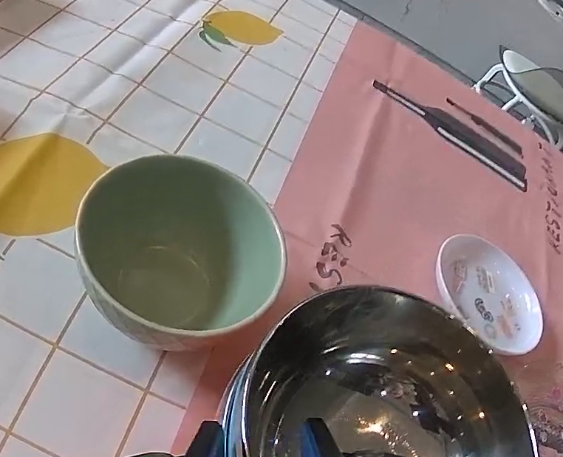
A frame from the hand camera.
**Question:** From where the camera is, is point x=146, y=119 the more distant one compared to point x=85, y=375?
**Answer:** Yes.

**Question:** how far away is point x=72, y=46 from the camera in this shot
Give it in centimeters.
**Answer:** 36.3

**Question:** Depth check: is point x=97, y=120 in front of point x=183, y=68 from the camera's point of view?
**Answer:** Yes.

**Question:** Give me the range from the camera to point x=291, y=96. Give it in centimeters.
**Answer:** 42.1

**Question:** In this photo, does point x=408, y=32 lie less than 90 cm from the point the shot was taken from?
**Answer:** No.

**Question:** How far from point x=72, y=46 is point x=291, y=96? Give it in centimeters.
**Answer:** 16.9

